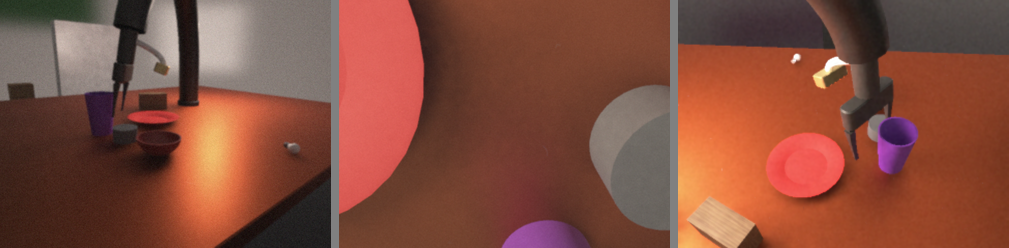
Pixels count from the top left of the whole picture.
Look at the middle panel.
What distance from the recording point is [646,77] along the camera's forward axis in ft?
0.50

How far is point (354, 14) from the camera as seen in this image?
0.13 m

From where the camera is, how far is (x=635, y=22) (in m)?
0.14

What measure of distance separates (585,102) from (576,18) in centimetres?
3.9

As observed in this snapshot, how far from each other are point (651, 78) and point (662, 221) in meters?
0.06

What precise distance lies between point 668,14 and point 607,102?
0.05 m

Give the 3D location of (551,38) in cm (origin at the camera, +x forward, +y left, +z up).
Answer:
(14.4, -2.0, 3.7)

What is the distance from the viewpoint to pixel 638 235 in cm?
18.7

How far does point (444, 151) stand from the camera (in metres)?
0.16

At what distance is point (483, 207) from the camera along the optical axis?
0.18 metres

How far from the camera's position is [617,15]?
0.14 m

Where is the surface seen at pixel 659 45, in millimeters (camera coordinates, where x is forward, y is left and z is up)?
(147, -69, 35)

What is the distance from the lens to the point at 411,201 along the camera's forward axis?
0.17 m

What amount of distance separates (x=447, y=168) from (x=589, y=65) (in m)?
0.08
